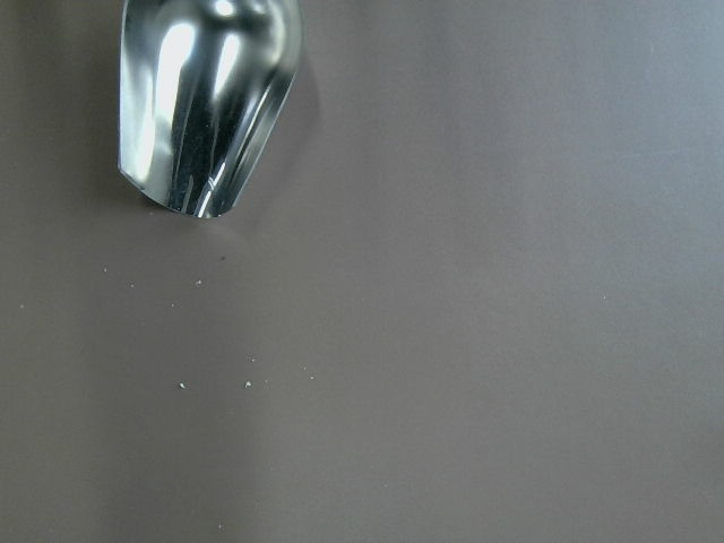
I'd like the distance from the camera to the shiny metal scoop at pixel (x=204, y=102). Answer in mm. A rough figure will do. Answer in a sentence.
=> From the viewpoint of this photo, the shiny metal scoop at pixel (x=204, y=102) is 291mm away.
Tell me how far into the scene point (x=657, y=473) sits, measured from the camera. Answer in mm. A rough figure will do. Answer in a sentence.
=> The camera sees point (x=657, y=473) at a depth of 321mm.
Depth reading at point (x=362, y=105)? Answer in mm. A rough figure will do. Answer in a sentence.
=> Point (x=362, y=105) is at a depth of 317mm.
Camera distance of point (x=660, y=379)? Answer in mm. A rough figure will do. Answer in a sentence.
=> Measured from the camera, point (x=660, y=379) is 321mm away.
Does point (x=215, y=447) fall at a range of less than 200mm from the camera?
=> No
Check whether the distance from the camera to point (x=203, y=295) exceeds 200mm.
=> Yes
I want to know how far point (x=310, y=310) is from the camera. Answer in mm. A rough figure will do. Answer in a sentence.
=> The camera sees point (x=310, y=310) at a depth of 316mm.
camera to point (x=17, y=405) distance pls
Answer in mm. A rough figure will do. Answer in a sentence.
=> The range from the camera to point (x=17, y=405) is 313mm.
